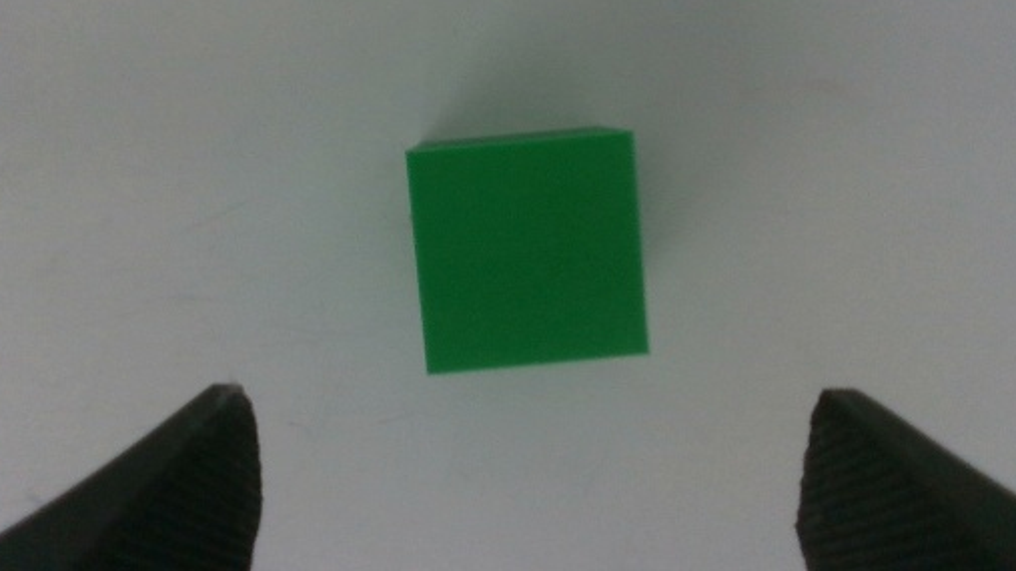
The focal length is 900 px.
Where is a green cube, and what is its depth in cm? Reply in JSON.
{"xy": [528, 253], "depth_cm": 19.6}
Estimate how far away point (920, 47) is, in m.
0.24
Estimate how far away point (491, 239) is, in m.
0.20
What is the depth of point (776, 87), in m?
0.24
